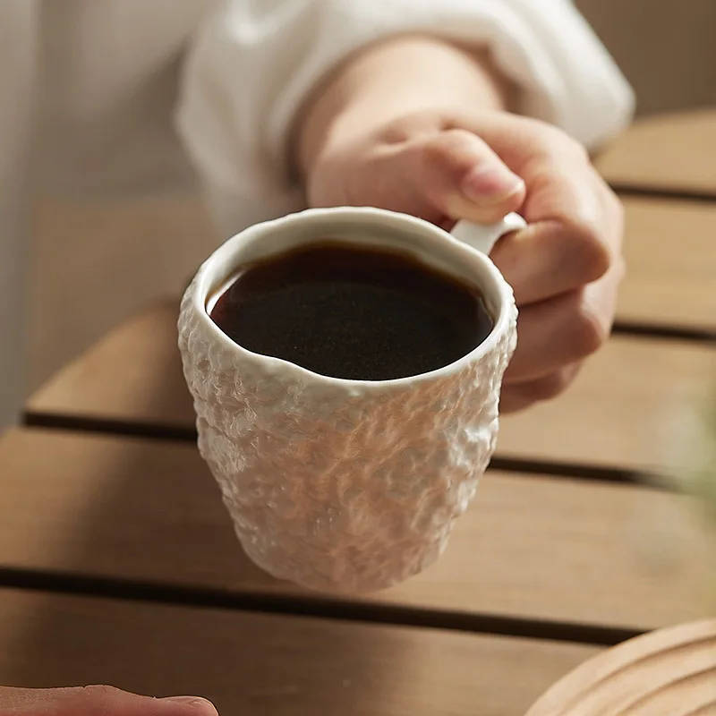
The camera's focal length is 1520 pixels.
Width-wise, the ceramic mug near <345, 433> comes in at 8 centimetres.
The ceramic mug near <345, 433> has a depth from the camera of 36 centimetres.
